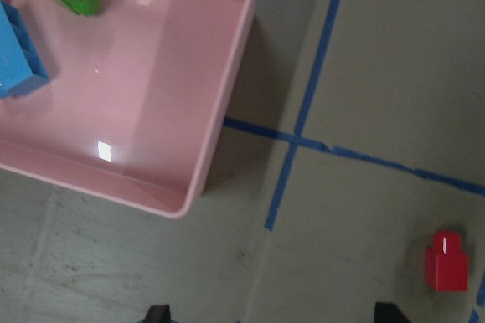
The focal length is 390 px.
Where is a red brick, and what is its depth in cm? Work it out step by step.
Pixel: (447, 264)
Edge pixels: (446, 230), (446, 291)
Size in the image = 291 - 230 = 61 px
True size: about 6.0 cm
Depth = focal length * true size / size in the image = 390 * 6.0 / 61 = 38.4 cm
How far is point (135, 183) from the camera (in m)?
0.424
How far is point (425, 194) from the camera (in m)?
0.415
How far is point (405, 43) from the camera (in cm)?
41.5
